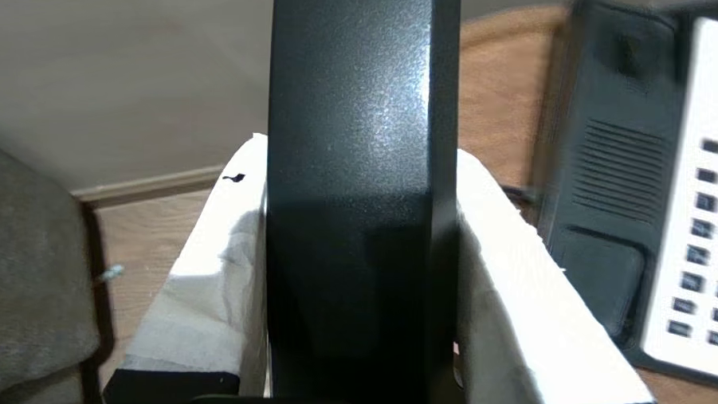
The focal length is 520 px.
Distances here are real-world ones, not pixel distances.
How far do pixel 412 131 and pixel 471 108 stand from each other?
28.2cm

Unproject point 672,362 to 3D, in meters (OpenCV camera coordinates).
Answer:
(0.169, 0.087, 0.300)

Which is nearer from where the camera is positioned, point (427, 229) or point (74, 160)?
point (427, 229)

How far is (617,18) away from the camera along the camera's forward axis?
1.098 ft

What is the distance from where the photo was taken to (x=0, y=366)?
0.464 metres

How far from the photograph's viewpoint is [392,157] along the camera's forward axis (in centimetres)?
8.6

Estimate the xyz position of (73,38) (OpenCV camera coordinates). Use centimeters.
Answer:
(-24.7, -14.1, 42.0)

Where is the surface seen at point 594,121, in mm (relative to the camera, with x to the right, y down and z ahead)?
(133, -46, 306)

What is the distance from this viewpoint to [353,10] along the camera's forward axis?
89 millimetres

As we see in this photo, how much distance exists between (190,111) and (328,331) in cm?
57.4

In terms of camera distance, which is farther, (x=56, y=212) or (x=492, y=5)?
(x=56, y=212)

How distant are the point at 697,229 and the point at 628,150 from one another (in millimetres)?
57

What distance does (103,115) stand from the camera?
1.868 feet

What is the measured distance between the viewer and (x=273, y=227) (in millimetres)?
91

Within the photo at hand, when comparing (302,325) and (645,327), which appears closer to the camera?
(302,325)

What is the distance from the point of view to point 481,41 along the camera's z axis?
0.363 m

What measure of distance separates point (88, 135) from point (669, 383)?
24.51 inches

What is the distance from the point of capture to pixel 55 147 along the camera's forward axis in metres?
0.620

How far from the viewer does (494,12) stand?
1.769 feet

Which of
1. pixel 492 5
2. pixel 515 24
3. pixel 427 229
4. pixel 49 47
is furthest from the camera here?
pixel 492 5

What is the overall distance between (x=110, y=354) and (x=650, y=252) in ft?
2.710

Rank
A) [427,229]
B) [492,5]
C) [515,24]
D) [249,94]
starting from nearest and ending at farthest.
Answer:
[427,229]
[515,24]
[492,5]
[249,94]

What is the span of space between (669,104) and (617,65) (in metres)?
0.036
